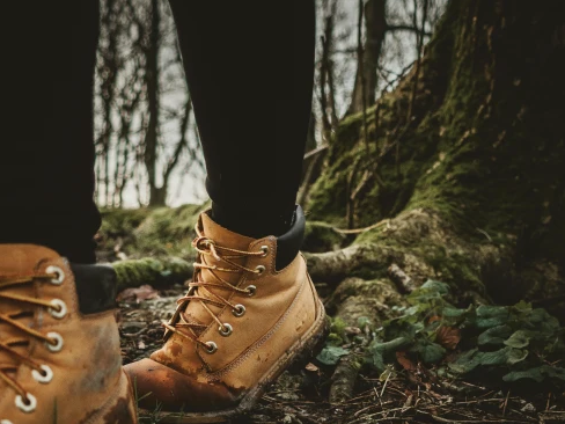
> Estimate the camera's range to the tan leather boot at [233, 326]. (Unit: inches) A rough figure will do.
around 24 in
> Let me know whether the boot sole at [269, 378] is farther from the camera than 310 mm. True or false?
true
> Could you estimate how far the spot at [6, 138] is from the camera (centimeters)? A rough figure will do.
around 42 cm
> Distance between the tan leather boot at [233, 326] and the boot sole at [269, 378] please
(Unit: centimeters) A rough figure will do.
around 7 cm
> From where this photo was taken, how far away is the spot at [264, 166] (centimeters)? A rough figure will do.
around 57 cm
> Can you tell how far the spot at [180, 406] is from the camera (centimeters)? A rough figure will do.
around 59 cm
